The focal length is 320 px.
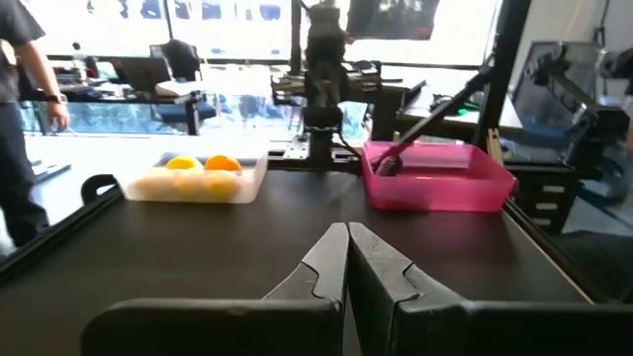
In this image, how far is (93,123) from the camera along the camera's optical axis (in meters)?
3.33

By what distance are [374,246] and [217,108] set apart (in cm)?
299.9

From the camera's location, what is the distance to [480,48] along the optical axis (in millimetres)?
3161

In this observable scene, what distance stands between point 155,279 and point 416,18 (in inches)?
46.91

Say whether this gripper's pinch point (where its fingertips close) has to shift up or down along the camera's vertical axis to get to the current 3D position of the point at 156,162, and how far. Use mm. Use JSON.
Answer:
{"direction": "up", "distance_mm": 59}

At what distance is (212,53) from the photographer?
10.352 feet

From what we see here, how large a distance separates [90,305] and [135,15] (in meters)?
3.51

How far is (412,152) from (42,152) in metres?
3.69

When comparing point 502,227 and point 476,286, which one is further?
point 502,227

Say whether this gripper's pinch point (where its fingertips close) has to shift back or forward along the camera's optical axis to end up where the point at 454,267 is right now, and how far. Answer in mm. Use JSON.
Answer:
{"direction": "forward", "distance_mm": 328}

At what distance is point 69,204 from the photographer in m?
2.26

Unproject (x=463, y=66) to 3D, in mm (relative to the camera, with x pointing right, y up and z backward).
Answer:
(1461, 1166, -3232)

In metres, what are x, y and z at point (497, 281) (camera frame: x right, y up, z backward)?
(0.232, -0.130, -0.416)

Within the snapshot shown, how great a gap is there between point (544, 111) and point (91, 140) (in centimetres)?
424.0

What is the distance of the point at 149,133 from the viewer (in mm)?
3293

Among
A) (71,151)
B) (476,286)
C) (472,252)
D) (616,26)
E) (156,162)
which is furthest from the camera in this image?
(71,151)

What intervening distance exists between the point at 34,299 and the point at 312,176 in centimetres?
48.0

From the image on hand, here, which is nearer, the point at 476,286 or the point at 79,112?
the point at 476,286

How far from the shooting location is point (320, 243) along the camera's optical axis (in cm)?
8.5

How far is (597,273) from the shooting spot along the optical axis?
491mm

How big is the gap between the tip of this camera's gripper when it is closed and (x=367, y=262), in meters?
0.03

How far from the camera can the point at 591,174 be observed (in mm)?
715

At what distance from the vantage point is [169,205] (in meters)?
0.57

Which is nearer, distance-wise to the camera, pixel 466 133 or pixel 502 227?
pixel 502 227

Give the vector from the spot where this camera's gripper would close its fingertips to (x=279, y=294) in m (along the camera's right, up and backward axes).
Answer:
(-0.018, -0.002, 0.049)

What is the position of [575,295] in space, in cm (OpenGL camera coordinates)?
(32.1, -14.3, -39.7)

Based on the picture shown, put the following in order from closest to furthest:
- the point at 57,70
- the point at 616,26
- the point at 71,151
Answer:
the point at 57,70
the point at 616,26
the point at 71,151
